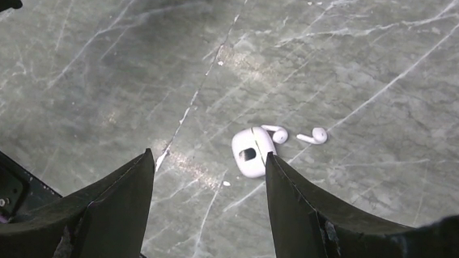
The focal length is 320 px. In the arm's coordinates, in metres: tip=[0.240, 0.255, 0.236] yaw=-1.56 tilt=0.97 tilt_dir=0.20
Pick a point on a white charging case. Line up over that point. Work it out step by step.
White charging case: pixel (252, 144)
Spot straight below the gripper: (268, 150)
Gap right in the image: about -0.015 m
Gap up in the image: about 0.007 m
Image right, in the arm's axes = (cos(yaw), sin(yaw)) = (cos(-1.56), sin(-1.56)) = (0.011, -1.000)
Image up, in the arm's axes = (-sin(yaw), cos(yaw)) = (1.000, 0.011)
Move = gap right * image right + gap up * image up = -0.015 * (0.011, -1.000) + 0.007 * (1.000, 0.011) = (0.007, 0.015) m
Target = tip + move = (0.240, 0.255) + (0.007, 0.015) = (0.247, 0.270) m
Length of the move = sqrt(0.007^2 + 0.015^2) = 0.017 m
Already lined up (within 0.02 m)? 0.017 < 0.02, so yes
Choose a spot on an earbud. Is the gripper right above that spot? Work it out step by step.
Earbud: pixel (320, 136)
Spot straight below the gripper: (268, 150)
Gap right in the image: about 0.057 m
Gap up in the image: about 0.016 m
Image right, in the arm's axes = (cos(yaw), sin(yaw)) = (cos(-1.56), sin(-1.56)) = (0.011, -1.000)
Image up, in the arm's axes = (-sin(yaw), cos(yaw)) = (1.000, 0.011)
Move = gap right * image right + gap up * image up = 0.057 * (0.011, -1.000) + 0.016 * (1.000, 0.011) = (0.017, -0.057) m
Target = tip + move = (0.240, 0.255) + (0.017, -0.057) = (0.257, 0.198) m
Length of the move = sqrt(0.017^2 + (-0.057)^2) = 0.059 m
Lined up (within 0.02 m)? 0.059 >= 0.02, so no
